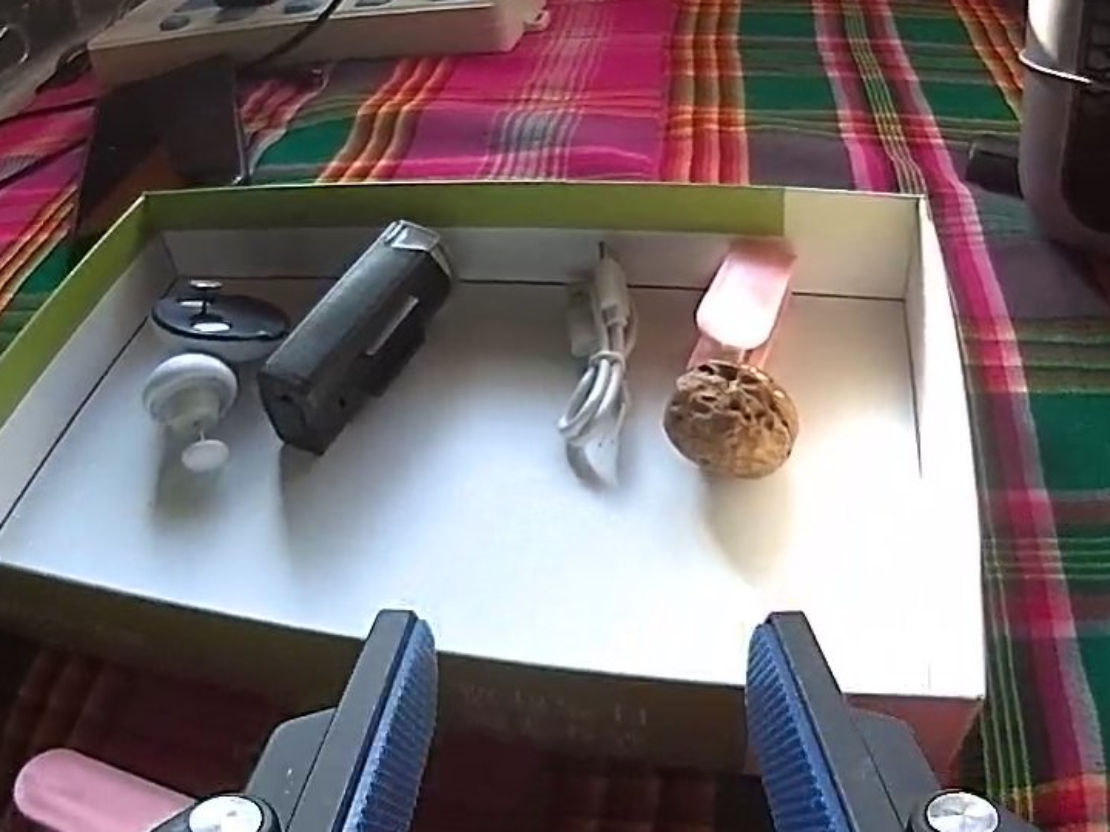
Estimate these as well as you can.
In a horizontally flipped, selfie-style version of this photo, is the walnut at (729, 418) on the left or right?
=> left
Relative to the walnut, is steering to the right a move toward or away from it?
=> toward
